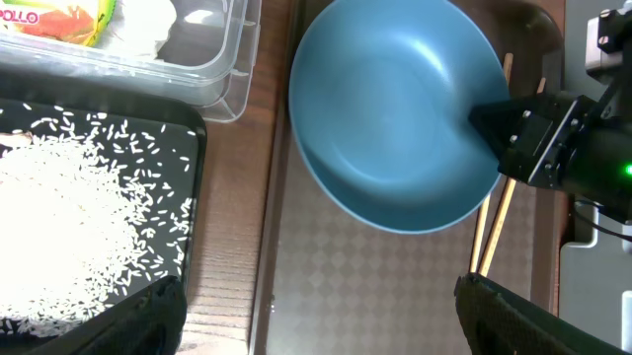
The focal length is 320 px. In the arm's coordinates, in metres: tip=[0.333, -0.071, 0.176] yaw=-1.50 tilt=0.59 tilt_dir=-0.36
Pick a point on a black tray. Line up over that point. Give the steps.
Black tray: pixel (40, 92)
Going straight down, the gripper lands at: (258, 233)
Error right in the picture ≈ -0.158 m
Error up in the picture ≈ 0.103 m
Picture right, in the arm's axes = (cos(yaw), sin(yaw)) = (cos(-1.50), sin(-1.50)) = (0.071, -0.997)
Picture up, in the arm's axes = (-sin(yaw), cos(yaw)) = (0.997, 0.071)
Move = error right · picture right + error up · picture up = -0.158 · (0.071, -0.997) + 0.103 · (0.997, 0.071) = (0.091, 0.165) m
New position = tip + move = (0.333, -0.071) + (0.091, 0.165) = (0.424, 0.094) m
Distance to move = √(0.091² + 0.165²) = 0.188 m
Lined up before moving (within 0.02 m)? 0.188 ≥ 0.02, so no
